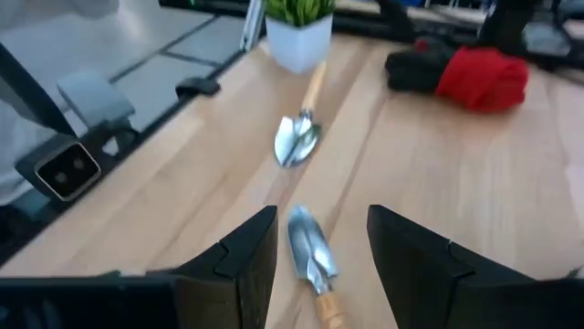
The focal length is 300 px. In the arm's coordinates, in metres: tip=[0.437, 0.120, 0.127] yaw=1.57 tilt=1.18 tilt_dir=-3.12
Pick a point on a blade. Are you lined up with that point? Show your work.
Blade: pixel (308, 246)
Where the gripper would land if lowered straight down: below the image
Gap right in the image ≈ -0.004 m
Gap up in the image ≈ 0.057 m
Image right, in the arm's axes = (cos(yaw), sin(yaw)) = (cos(1.57), sin(1.57)) = (0.001, 1.000)
Image up, in the arm's axes = (-sin(yaw), cos(yaw)) = (-1.000, 0.001)
Move = gap right × image right + gap up × image up = -0.004 × (0.001, 1.000) + 0.057 × (-1.000, 0.001) = (-0.057, -0.004) m
Goal = tip + move = (0.437, 0.120) + (-0.057, -0.004) = (0.380, 0.116) m
Length of the move = √((-0.057)² + (-0.004)²) = 0.057 m
Lined up (within 0.02 m)? 0.057 ≥ 0.02, so no
